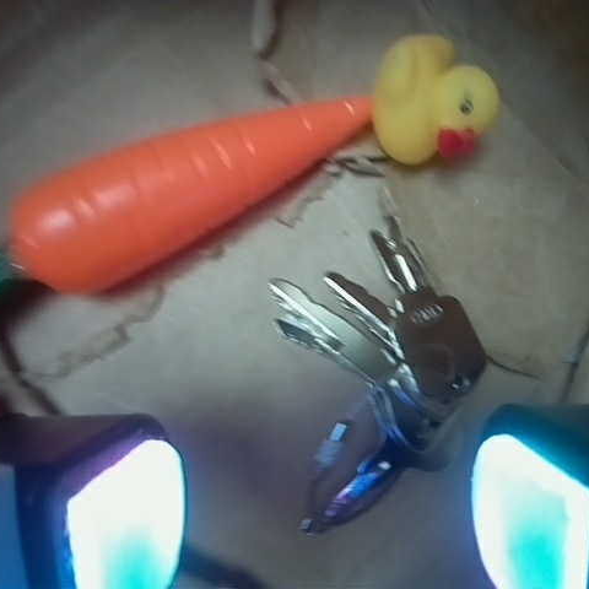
Query: I want to know how far the silver keys at (x=392, y=367) is from the camera. Measure in cm. Round it. Don't use digits.
Result: eleven centimetres
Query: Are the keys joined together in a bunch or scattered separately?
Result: The keys are joined together in a bunch.
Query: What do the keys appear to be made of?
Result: The keys appear to be made of metal.
Query: The orange carrot at (x=177, y=190): how long? Measure in cm. Round it. Don't use digits.
Result: nine centimetres
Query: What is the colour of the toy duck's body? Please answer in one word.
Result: Yellow
